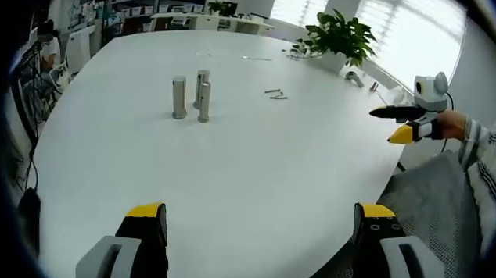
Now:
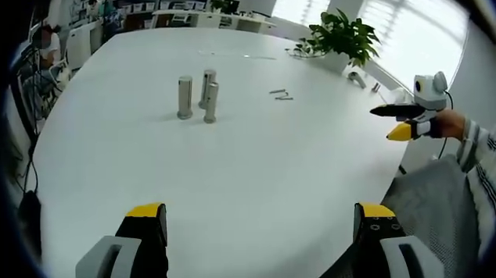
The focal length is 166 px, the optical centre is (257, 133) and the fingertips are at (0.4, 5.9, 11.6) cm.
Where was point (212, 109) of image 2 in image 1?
[206, 108]
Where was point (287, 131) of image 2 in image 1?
[282, 130]
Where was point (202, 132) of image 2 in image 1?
[196, 131]
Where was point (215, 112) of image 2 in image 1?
[209, 112]
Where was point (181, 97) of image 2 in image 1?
[175, 97]
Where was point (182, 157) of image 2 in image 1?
[177, 155]
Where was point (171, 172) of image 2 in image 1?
[166, 170]
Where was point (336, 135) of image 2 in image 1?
[332, 133]
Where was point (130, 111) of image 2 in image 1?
[126, 111]
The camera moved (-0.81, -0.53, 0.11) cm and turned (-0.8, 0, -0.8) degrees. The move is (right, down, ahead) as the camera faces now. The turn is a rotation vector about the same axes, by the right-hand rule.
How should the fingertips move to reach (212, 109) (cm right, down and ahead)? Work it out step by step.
Match in image 1: (206, 108)
Lens distortion: small
Corrected for the turn = (206, 108) rotated by (0.8, 0, 0.8) degrees = (206, 105)
Disparity in x = 206 - 212 = -6 px, too small to triangulate
Depth ≈ 23.4 cm
Right of the camera ≈ -6.6 cm
Down from the camera ≈ -3.6 cm
Offset = (right, down, depth) - fingertips = (-6.6, -3.6, 23.4) - (0.4, 5.9, 11.6) = (-7.0, -9.5, 11.8) cm
Between the fingers? no
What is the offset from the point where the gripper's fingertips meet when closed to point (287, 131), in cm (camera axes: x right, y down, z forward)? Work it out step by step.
Match in image 1: (282, 130)
Lens distortion: small
Corrected for the turn = (282, 130) rotated by (0.8, 0, 0.8) degrees = (282, 128)
Disparity in x = 282 - 287 = -5 px, too small to triangulate
Depth ≈ 28.3 cm
Right of the camera = (x - centre x) * depth / focal length = (287 - 257) * 28.3 / 166 = 5.1 cm
Down from the camera = (y - centre y) * depth / focal length = (131 - 133) * 28.3 / 166 = -0.3 cm
Offset = (right, down, depth) - fingertips = (5.1, -0.3, 28.3) - (0.4, 5.9, 11.6) = (4.7, -6.2, 16.7) cm
Between the fingers? no
